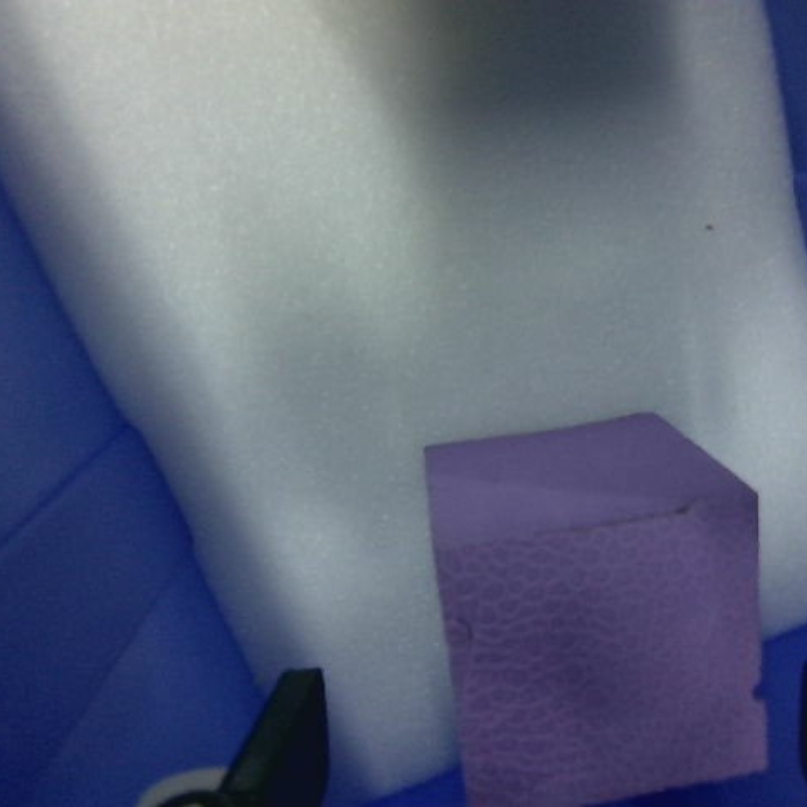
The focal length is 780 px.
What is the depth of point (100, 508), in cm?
16.2
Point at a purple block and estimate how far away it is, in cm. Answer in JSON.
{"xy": [596, 545], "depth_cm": 14.9}
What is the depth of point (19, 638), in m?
0.128
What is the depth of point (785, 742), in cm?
20.0
